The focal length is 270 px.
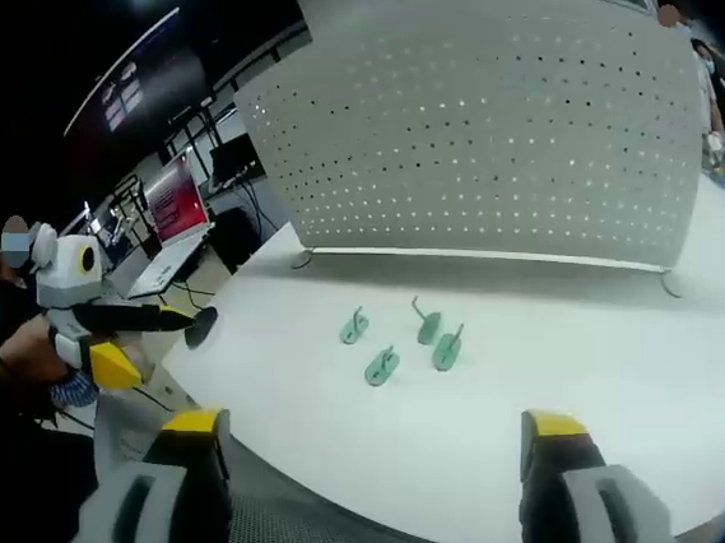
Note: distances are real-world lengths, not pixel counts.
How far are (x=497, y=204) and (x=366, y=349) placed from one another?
10.20 inches

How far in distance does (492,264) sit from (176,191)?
33.53 inches

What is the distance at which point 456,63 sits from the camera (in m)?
0.225

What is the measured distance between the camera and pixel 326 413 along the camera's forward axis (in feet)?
0.887

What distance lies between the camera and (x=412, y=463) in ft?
0.650

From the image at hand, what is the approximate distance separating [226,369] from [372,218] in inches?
13.72

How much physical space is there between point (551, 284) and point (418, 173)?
9.38 inches

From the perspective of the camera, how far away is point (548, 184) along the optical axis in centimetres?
26.7

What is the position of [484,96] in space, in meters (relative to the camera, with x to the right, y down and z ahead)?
(0.137, -0.205, 0.239)

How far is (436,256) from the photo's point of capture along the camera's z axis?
425mm

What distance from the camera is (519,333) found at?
0.875 ft

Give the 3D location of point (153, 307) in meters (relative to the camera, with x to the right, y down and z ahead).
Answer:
(-0.231, 0.036, 0.229)

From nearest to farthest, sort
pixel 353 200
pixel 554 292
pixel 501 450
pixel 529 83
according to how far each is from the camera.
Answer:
pixel 501 450 < pixel 529 83 < pixel 554 292 < pixel 353 200

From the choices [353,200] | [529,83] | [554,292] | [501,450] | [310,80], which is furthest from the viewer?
[353,200]

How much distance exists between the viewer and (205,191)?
3131 mm

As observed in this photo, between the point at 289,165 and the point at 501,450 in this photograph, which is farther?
the point at 289,165

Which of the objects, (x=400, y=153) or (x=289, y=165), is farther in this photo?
(x=289, y=165)

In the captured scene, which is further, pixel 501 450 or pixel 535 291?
pixel 535 291

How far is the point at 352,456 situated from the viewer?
0.724 feet

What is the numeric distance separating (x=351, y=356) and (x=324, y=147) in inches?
12.18

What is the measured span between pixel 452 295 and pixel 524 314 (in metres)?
0.102

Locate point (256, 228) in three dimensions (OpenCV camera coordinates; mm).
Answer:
(-1081, -446, 2592)

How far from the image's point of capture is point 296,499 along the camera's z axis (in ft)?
0.647
